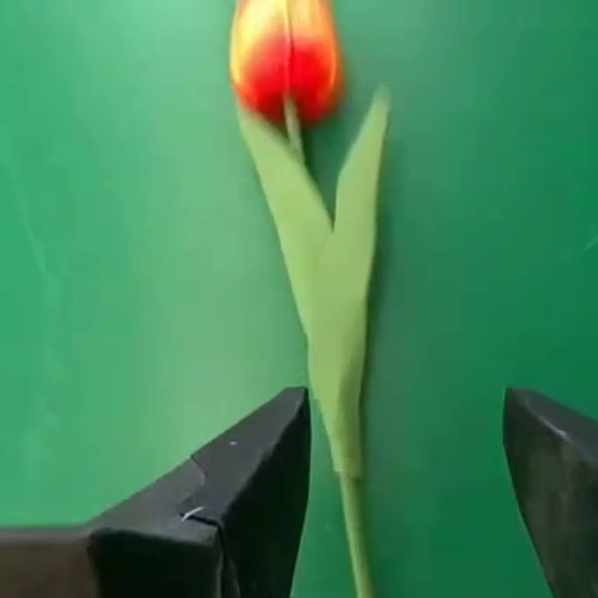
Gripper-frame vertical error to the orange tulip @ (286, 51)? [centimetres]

Up: 7.2 cm.

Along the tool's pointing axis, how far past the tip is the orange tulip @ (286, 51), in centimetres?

About 7.7 cm.

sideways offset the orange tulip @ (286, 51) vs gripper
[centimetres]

Left: 3.0 cm.

